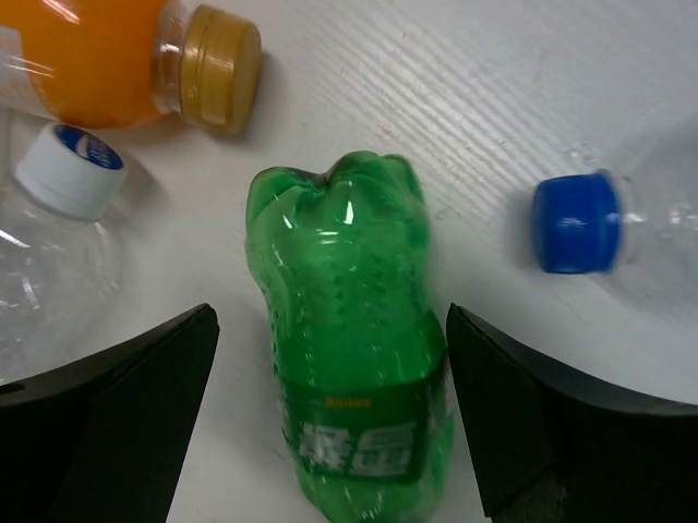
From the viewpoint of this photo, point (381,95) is 0.16m away.
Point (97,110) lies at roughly 0.14m from the camera.
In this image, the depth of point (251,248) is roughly 0.13m.
